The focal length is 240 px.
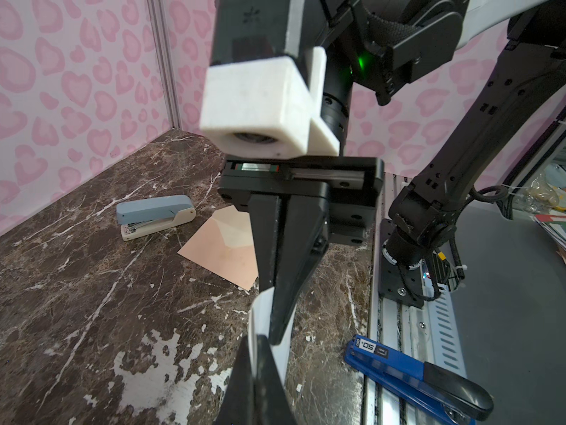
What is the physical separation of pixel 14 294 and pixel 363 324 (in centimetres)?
57.6

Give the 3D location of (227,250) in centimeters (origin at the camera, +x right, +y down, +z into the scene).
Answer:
(-11.4, 7.2, 46.5)

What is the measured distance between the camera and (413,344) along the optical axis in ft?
1.281

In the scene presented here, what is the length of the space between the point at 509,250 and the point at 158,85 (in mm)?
1022

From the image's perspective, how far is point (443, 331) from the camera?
413mm

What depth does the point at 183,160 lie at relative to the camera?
2.219 feet

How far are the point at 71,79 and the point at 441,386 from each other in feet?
2.807

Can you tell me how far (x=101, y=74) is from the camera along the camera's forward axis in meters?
0.560

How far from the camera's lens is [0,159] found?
40.7 cm

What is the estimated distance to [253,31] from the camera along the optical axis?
0.070m

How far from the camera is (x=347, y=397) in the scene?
0.327m

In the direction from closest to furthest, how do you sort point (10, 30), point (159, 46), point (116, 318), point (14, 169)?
1. point (116, 318)
2. point (10, 30)
3. point (14, 169)
4. point (159, 46)

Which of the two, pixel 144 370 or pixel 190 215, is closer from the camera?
pixel 144 370

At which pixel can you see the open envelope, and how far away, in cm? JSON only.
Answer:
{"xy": [219, 250], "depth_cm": 46.2}

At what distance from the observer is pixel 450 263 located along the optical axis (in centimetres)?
51.4

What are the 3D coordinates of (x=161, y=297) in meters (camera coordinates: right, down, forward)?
(-0.206, 0.134, 0.378)

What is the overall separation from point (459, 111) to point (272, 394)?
29.60 inches

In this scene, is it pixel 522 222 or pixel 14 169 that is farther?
pixel 522 222
